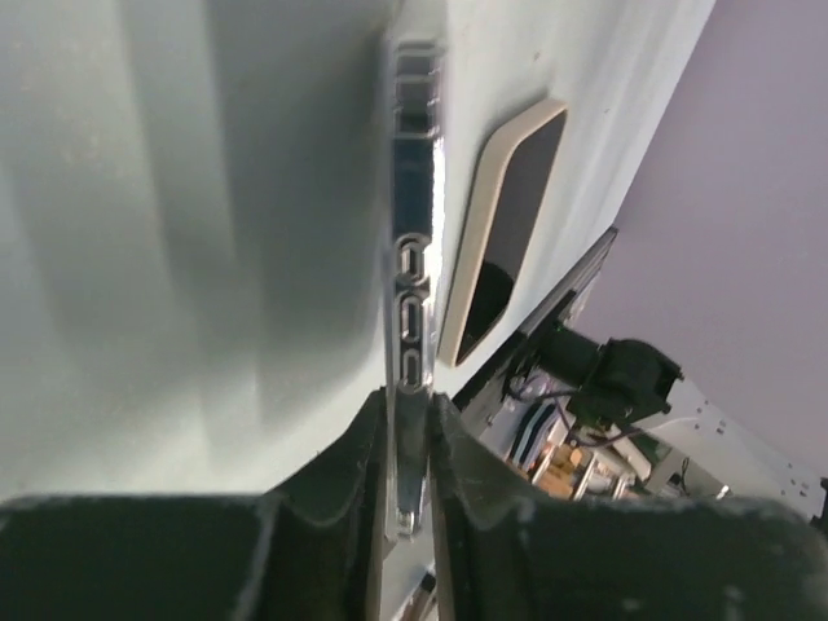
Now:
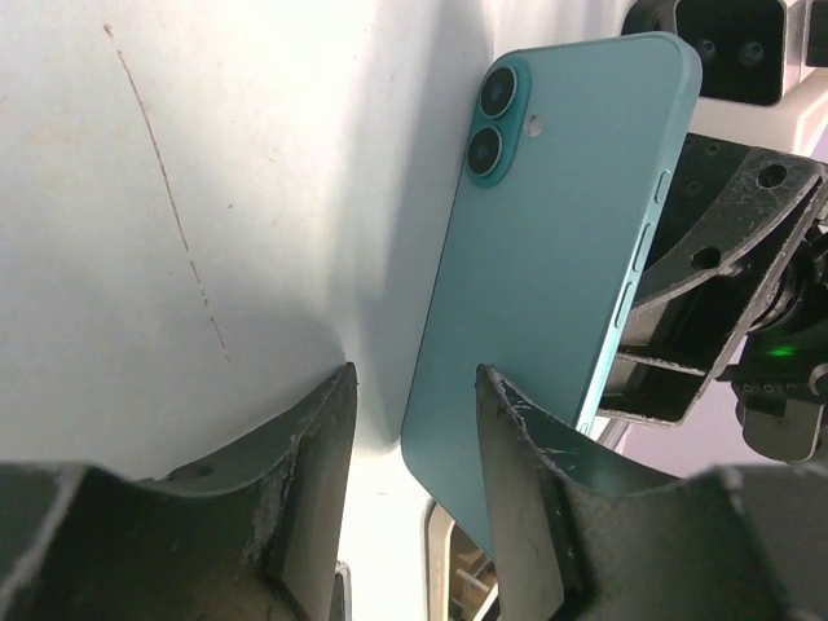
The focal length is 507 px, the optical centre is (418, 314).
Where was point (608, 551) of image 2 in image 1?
on the gripper
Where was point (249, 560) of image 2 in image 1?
on the gripper
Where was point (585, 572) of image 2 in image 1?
on the gripper
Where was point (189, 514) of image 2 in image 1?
on the gripper
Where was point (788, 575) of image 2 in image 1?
on the gripper
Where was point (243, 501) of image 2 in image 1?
on the gripper
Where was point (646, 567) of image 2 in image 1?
on the gripper
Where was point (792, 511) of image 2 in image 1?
on the gripper
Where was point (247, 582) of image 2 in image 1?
on the gripper
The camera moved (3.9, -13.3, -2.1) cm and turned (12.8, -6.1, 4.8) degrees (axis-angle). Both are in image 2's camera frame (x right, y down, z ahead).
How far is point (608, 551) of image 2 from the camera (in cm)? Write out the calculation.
In image 1: it moves with the camera, so can't triangulate
Estimated depth ≈ 4.9 cm
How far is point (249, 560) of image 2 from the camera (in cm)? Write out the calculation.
In image 1: it moves with the camera, so can't triangulate
Estimated depth ≈ 5.9 cm
